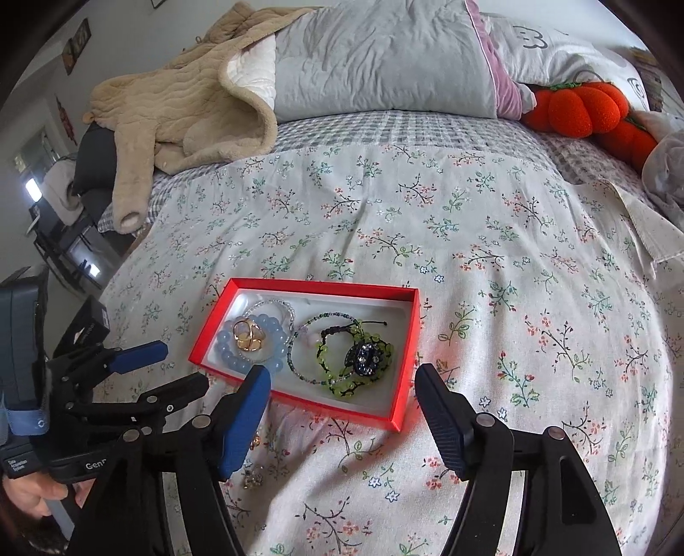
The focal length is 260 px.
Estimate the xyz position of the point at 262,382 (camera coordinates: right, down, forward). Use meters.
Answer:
(-0.034, 0.035, 0.105)

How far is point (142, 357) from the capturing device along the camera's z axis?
0.17 meters

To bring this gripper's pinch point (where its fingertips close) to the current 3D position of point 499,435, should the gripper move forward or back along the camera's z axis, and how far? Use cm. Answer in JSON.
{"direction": "back", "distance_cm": 6.5}

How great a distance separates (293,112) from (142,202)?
1.765ft

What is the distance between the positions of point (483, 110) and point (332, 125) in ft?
1.19

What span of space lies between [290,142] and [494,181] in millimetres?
397

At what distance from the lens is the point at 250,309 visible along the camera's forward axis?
24.0cm

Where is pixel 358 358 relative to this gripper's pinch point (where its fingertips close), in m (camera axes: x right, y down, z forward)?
(0.009, 0.001, 0.039)

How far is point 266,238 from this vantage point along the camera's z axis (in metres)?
0.36

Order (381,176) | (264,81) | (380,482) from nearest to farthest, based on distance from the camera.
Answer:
(380,482) < (381,176) < (264,81)

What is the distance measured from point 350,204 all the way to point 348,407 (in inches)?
11.45

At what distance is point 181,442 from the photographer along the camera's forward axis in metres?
0.06

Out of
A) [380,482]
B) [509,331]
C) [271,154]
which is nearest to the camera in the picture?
[380,482]

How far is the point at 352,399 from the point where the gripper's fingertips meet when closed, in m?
0.04

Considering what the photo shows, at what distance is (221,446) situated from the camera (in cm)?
6.5

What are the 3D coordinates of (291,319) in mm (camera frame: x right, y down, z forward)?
(-43, 15, 217)

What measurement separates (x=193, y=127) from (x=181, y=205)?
1.271 feet

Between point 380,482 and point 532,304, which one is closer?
point 380,482

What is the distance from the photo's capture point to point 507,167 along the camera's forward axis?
0.990ft

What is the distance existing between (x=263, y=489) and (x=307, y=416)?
7.6 centimetres

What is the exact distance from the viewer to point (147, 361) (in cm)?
17.8

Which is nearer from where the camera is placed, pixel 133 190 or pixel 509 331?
pixel 509 331

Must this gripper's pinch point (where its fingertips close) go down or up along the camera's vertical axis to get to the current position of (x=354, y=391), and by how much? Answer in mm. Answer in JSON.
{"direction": "down", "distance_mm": 23}

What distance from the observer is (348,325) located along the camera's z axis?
0.648 feet

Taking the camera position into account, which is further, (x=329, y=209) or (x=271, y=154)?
(x=271, y=154)

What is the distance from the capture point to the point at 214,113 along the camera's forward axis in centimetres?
60.9

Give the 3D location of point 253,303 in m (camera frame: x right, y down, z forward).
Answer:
(-0.086, 0.002, 0.242)
